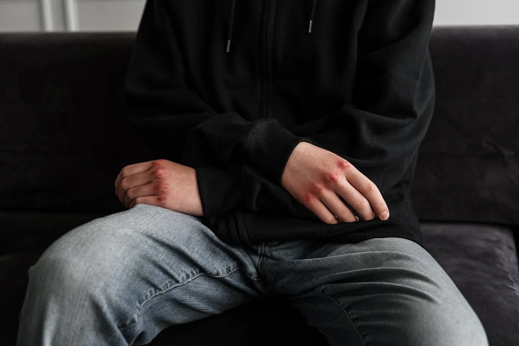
Question: Taking 2.3 m as the threshold, is pixel <206, 247> beyond it from the camera?
Answer: No

Question: Taking 0.7 m as the threshold, is the ribbed cuff @ <271, 148> beyond it from the camera?
Answer: Yes

Question: Taking 2 m as the threshold, is pixel <235, 141> beyond it from the camera?
Answer: No

Question: Taking 0.67 m as the threshold, is pixel <298, 82> beyond it from the camera?
Answer: Yes

Question: Taking 3 m as the threshold, is pixel <445, 93> beyond it from the camera?
Answer: No

Question: What is the direct line distance between pixel <445, 93> and pixel <235, 141>? Measure in meters. Leave out the unit.
Answer: 0.5

